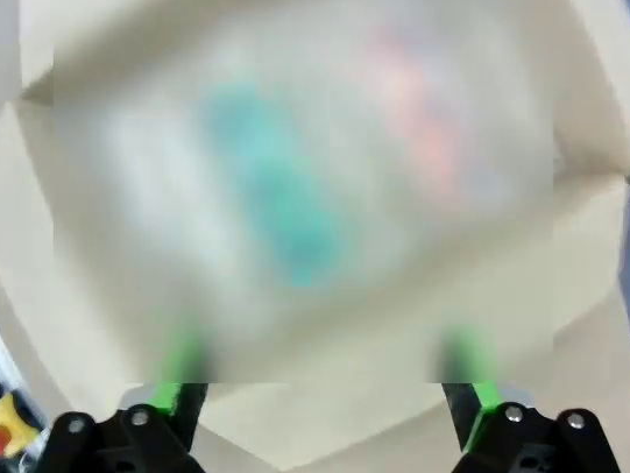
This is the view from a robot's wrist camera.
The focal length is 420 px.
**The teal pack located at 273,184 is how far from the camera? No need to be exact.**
33 cm

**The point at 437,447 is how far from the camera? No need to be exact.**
35 cm

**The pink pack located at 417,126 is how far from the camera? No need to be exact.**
32 cm

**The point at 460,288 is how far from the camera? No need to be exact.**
25 cm

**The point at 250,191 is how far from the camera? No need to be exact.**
33 cm

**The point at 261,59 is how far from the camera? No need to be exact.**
31 cm

